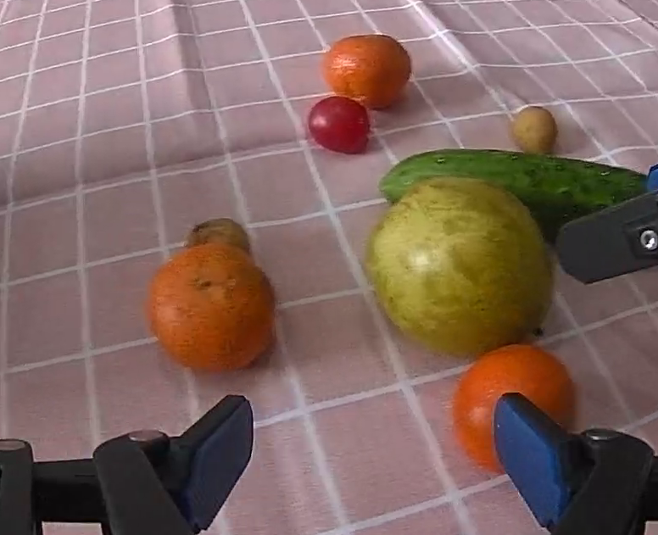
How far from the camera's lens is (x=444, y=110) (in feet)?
1.120

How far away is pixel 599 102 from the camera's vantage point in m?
0.351

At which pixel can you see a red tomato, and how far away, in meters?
(337,124), 0.307 meters

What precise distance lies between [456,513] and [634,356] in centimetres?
10.3

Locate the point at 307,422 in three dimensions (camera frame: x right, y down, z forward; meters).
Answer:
(-0.008, 0.056, 0.224)

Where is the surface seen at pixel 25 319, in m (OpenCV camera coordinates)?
(-0.131, 0.022, 0.251)

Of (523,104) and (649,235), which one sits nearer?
(649,235)

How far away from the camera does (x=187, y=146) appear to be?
317 mm

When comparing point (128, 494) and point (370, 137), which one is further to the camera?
point (370, 137)

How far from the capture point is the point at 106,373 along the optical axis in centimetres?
23.6

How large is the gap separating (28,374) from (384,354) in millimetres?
144

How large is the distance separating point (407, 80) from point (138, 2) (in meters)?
0.237

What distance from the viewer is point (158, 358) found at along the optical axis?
0.240m

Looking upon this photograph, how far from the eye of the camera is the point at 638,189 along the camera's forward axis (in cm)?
25.2

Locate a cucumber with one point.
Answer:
(514, 181)

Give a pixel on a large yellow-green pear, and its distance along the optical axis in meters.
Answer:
(459, 268), 0.201 meters

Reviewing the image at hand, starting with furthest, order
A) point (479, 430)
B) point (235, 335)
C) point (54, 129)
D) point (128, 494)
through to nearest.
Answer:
1. point (54, 129)
2. point (235, 335)
3. point (479, 430)
4. point (128, 494)

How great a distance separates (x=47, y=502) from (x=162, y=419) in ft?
0.447

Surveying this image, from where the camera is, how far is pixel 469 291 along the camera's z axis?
20.2 cm

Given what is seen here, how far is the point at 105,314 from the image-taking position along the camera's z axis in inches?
9.99
